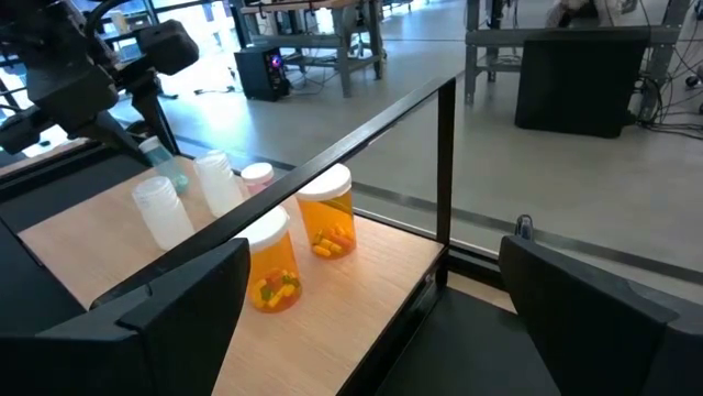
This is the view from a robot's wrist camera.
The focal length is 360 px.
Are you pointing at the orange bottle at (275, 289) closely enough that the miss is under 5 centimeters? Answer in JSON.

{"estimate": false}

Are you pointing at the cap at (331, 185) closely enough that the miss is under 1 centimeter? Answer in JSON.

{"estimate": false}

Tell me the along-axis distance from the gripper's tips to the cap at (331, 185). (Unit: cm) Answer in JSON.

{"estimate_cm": 15.1}

